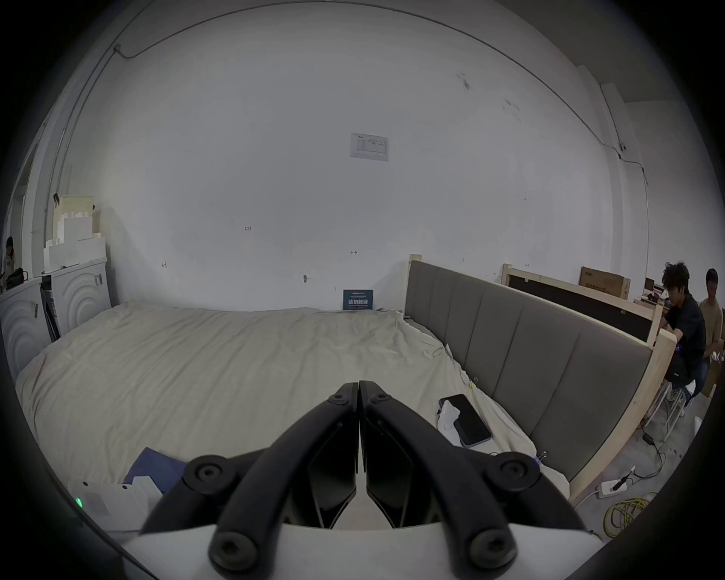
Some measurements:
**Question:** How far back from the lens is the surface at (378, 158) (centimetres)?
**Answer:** 108.4 cm

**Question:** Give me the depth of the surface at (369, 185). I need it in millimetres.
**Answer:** 1119 mm

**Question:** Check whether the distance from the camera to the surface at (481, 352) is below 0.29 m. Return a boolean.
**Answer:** false

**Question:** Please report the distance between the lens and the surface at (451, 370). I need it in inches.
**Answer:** 23.4 in

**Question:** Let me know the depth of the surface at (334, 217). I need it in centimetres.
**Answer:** 113.1 cm

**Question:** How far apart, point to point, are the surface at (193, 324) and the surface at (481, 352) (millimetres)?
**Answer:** 1178 mm

